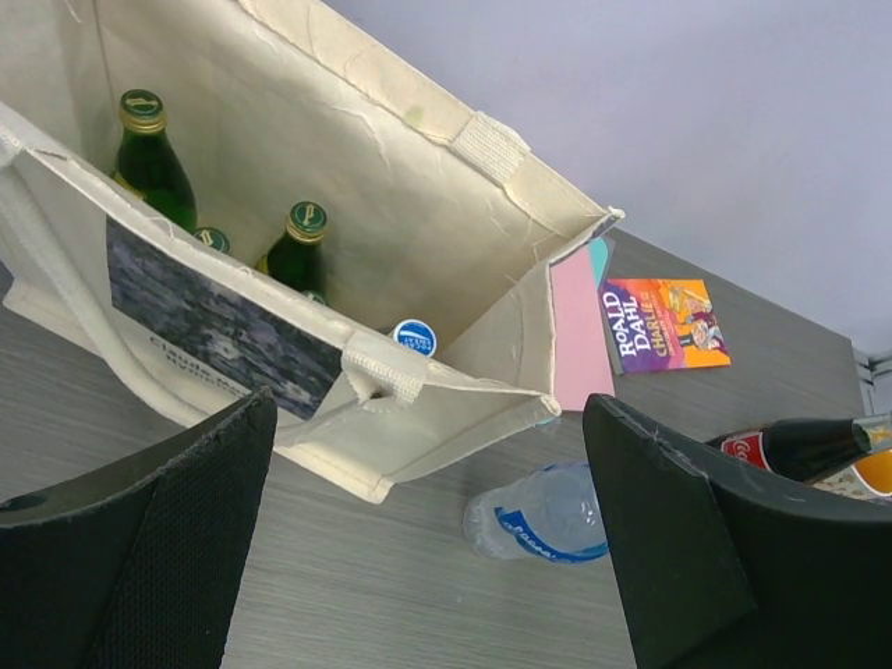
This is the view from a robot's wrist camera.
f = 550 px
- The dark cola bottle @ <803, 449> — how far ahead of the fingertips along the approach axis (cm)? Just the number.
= 13.7
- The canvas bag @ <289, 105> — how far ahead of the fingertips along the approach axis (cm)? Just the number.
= 24.9
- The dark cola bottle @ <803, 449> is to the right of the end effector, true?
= Yes
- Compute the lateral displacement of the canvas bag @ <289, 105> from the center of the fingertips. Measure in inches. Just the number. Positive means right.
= -3.7
